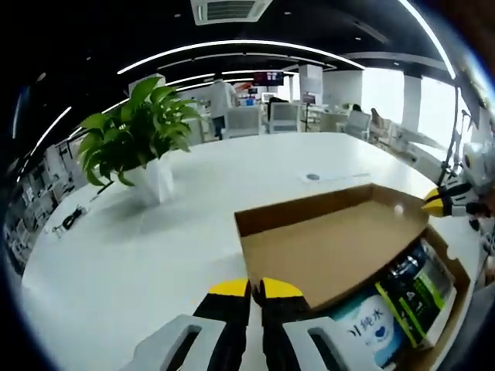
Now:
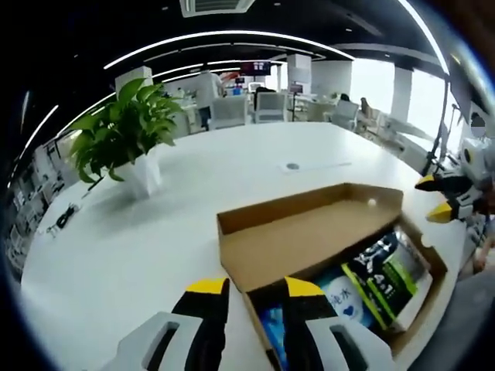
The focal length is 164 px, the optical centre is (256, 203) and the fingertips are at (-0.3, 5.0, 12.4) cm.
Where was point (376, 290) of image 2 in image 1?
[408, 308]
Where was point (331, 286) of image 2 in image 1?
[363, 307]
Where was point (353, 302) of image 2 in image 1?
[385, 322]
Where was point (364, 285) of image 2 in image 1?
[397, 304]
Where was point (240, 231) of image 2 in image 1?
[260, 233]
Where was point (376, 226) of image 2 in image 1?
[406, 239]
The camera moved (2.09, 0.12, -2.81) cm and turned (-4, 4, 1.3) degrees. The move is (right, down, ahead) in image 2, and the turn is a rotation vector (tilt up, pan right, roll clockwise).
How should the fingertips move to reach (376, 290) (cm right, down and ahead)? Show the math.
Match in image 1: (408, 308)
Lens distortion: too large to triangulate
Depth by eye ≈ 14.7 cm
Right of the camera ≈ 15.6 cm
Down from the camera ≈ 11.2 cm
From the fingertips = (right, down, depth) − fingertips = (15.6, 11.2, 14.7) − (-0.3, 5.0, 12.4) = (15.9, 6.2, 2.3) cm
Between the fingers? no
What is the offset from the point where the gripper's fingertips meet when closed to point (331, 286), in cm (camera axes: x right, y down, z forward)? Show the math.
Match in image 1: (363, 307)
Lens distortion: too large to triangulate
Depth by eye ≈ 17.8 cm
Right of the camera ≈ 9.8 cm
Down from the camera ≈ 10.7 cm
From the fingertips = (right, down, depth) − fingertips = (9.8, 10.7, 17.8) − (-0.3, 5.0, 12.4) = (10.1, 5.7, 5.4) cm
Between the fingers? no
